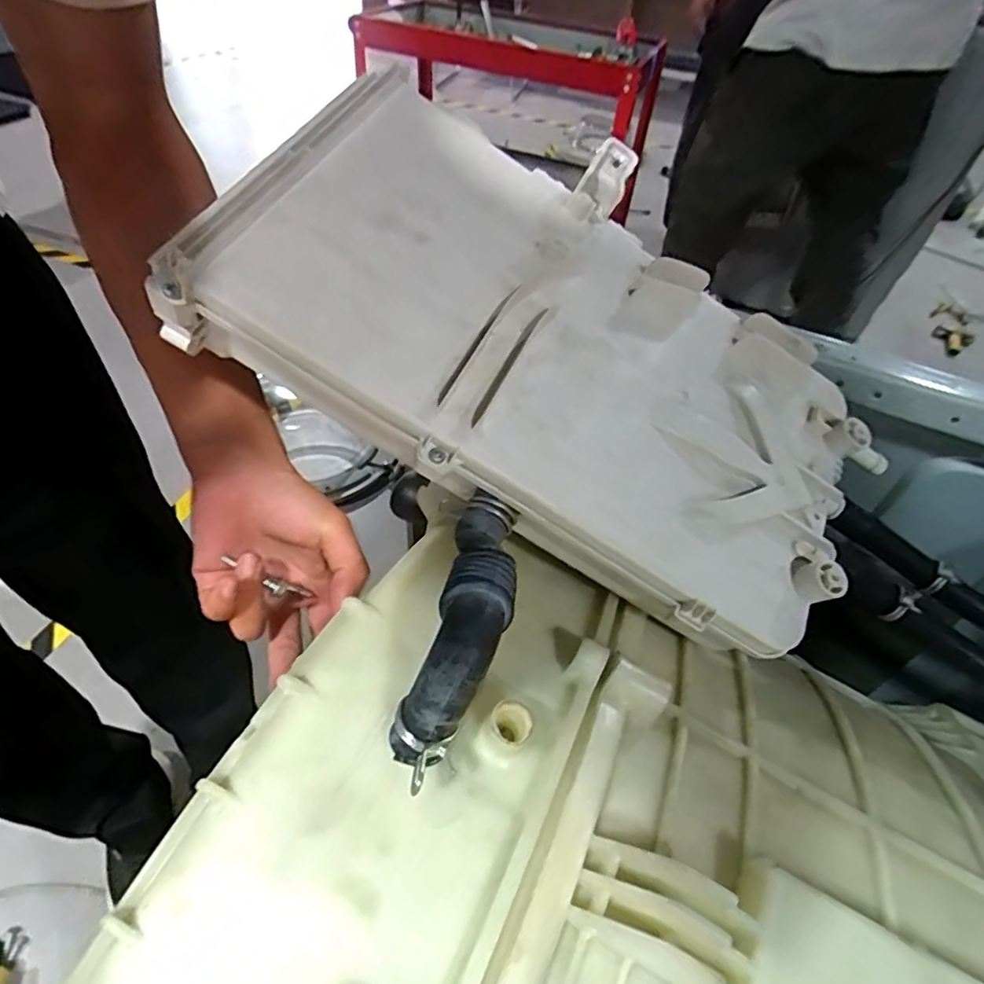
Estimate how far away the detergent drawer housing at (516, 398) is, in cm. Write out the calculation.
Edge pixels: (199, 215), (847, 585)
Actual size: about 35.2 cm
Apparent size = sqrt((847 - 199)^2 + (585 - 215)^2) = 746 px
Focal length: about 590 px
Distance = focal length * actual size / apparent size = 590 * 35.2 / 746 = 27.8 cm
